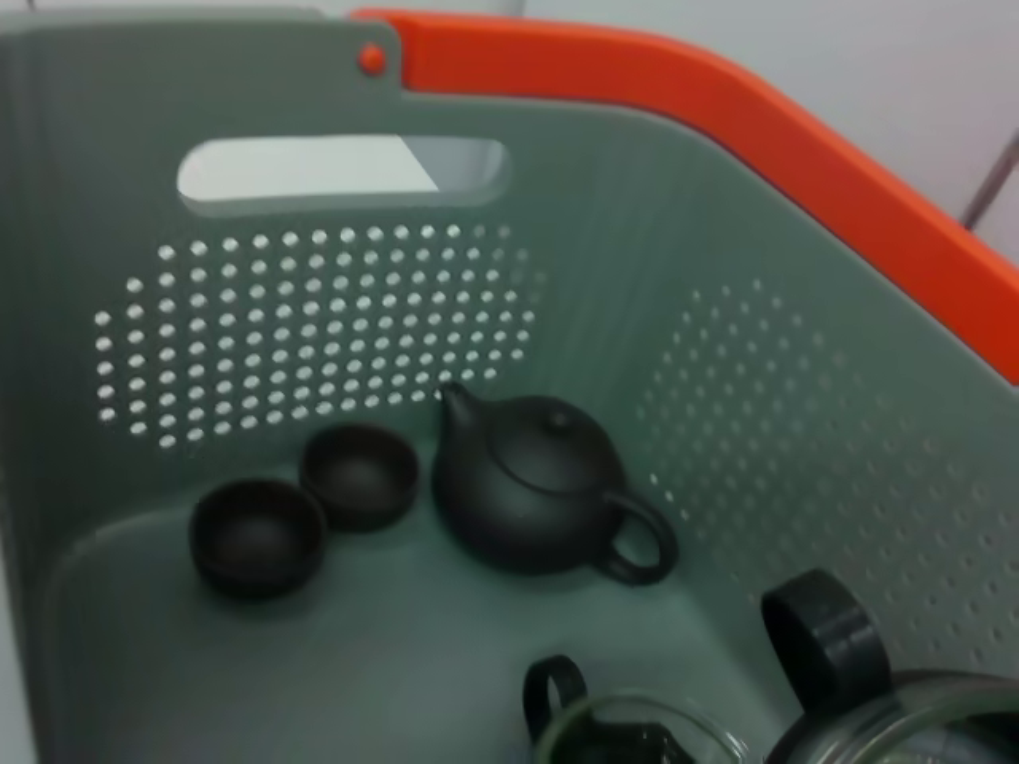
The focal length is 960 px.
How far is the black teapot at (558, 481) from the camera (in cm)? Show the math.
True size: about 7.0 cm
Endpoints: (548, 572), (567, 404)
Size in the image = sqrt((567 - 548)^2 + (572 - 404)^2) = 169 px
Distance from the camera = focal length * true size / size in the image = 960 * 7.0 / 169 = 39.8 cm
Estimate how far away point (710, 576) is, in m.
0.395
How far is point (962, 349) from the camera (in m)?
0.284
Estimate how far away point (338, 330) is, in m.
0.366
